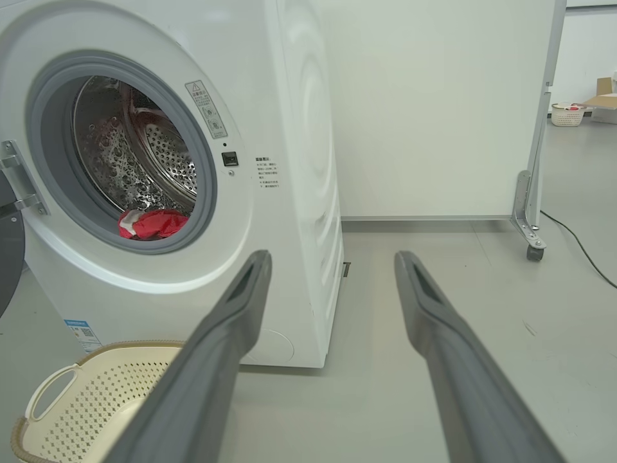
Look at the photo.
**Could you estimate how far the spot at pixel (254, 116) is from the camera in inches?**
16.0 in or so.

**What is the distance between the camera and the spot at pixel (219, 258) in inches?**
Around 21.6 in.

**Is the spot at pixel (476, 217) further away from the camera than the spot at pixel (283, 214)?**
yes

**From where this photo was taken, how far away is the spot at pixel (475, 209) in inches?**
Depth: 40.1 in.

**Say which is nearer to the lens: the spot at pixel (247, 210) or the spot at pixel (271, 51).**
The spot at pixel (271, 51) is nearer the lens.

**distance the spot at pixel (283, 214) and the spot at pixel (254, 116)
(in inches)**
I'd say 5.6 in.

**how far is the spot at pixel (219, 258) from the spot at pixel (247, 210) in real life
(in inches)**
It comes to 4.5 in.

